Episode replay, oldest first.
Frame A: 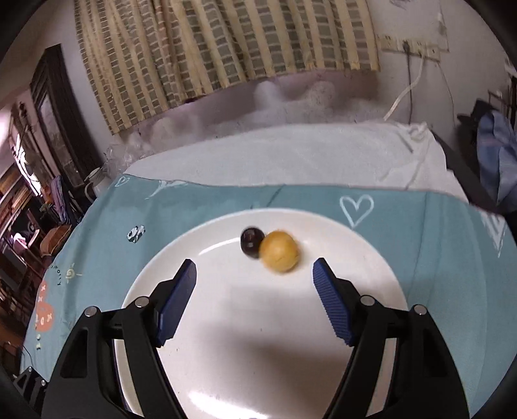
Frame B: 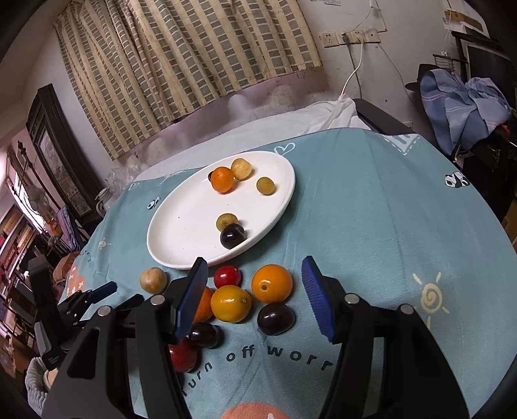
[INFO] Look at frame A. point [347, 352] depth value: 11.3 cm
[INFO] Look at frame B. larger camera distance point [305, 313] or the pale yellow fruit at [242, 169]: the pale yellow fruit at [242, 169]
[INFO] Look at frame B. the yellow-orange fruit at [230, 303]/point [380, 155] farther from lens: point [380, 155]
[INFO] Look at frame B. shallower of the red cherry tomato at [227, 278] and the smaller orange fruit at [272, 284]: the smaller orange fruit
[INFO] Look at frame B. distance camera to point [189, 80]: 77.2 cm
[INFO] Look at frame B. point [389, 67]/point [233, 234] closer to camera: point [233, 234]
